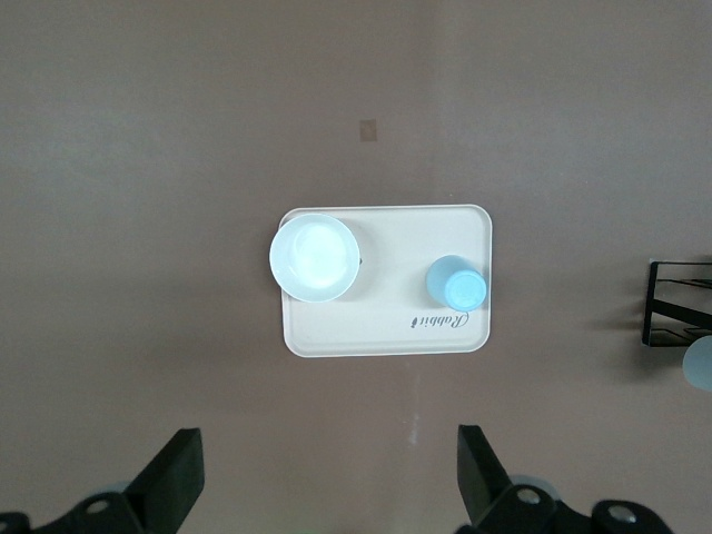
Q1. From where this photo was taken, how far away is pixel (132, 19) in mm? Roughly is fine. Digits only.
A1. 570

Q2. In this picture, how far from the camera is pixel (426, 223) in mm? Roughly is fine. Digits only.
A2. 623

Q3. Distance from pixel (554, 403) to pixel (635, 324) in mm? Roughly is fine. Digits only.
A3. 173

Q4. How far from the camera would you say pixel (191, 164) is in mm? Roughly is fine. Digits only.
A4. 601

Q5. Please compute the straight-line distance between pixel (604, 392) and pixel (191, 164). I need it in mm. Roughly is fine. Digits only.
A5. 710

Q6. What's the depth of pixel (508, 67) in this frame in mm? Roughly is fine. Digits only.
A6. 595

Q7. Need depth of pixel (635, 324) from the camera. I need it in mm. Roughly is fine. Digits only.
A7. 657

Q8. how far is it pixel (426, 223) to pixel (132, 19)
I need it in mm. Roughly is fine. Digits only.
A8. 483

